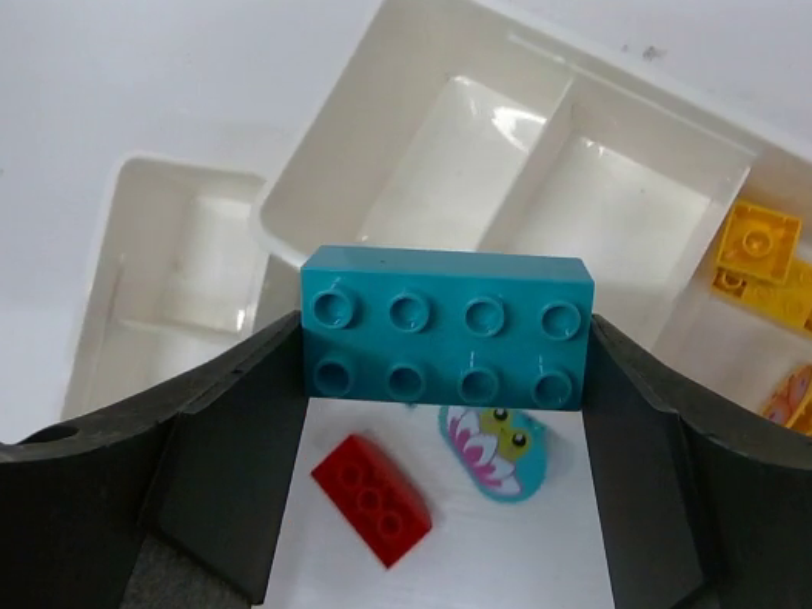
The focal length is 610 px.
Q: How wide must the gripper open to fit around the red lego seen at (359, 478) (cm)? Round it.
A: Roughly 3 centimeters
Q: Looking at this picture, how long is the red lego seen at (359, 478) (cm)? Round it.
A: Roughly 6 centimeters
